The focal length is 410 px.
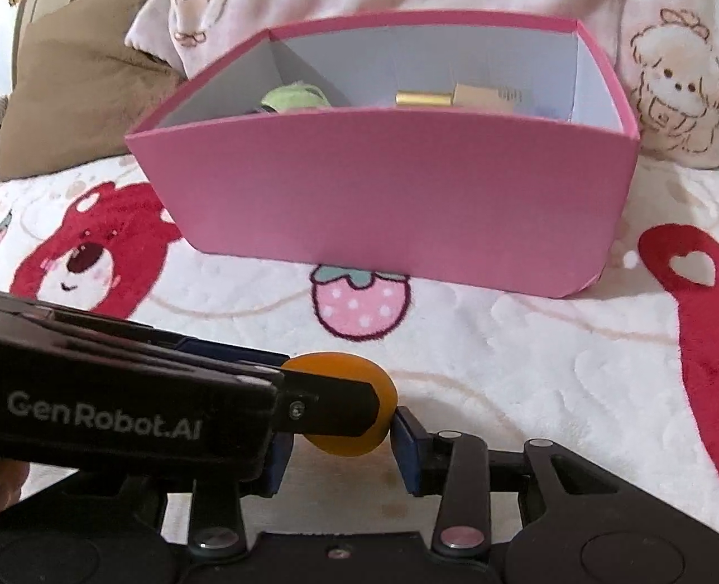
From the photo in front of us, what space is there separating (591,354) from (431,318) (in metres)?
0.090

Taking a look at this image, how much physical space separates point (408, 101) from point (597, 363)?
0.241 m

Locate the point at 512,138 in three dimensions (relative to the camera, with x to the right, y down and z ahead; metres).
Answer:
(0.063, -0.064, 0.156)

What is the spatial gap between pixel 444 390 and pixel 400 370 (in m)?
0.026

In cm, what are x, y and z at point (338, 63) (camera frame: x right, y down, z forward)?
(-1.8, -21.7, 35.4)

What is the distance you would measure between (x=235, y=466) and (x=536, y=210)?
0.166 meters

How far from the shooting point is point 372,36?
12.70 inches

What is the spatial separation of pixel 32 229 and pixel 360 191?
474 mm

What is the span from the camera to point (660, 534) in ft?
0.155

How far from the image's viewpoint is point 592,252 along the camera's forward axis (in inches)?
7.29

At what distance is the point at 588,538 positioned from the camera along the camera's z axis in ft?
0.165

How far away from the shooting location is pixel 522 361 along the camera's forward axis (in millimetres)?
200

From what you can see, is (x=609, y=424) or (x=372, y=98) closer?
(x=609, y=424)

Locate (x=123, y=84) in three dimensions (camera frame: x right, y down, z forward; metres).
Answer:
(-0.298, -0.276, 0.431)

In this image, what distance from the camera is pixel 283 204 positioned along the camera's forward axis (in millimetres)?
236

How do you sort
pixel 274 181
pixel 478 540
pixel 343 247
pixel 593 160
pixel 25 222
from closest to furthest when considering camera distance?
1. pixel 478 540
2. pixel 593 160
3. pixel 274 181
4. pixel 343 247
5. pixel 25 222

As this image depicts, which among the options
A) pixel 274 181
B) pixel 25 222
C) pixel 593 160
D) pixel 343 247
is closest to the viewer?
pixel 593 160

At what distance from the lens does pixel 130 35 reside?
1.286 feet

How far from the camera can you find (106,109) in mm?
447

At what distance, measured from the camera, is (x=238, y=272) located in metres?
0.285

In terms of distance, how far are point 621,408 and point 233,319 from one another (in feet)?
0.745

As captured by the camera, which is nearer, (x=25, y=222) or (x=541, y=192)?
(x=541, y=192)
